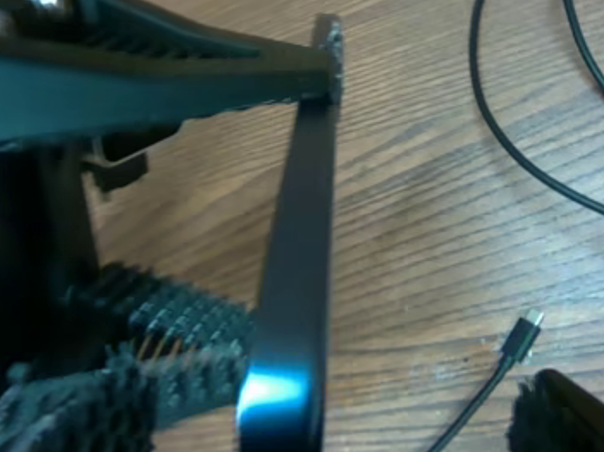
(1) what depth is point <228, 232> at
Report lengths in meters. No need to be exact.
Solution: 0.37 m
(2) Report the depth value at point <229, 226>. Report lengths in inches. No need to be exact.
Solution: 15 in
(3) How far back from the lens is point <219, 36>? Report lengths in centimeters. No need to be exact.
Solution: 12 cm
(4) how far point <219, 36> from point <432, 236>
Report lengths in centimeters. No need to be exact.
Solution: 22 cm
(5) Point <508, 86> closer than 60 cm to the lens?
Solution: Yes
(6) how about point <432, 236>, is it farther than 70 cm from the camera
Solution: No
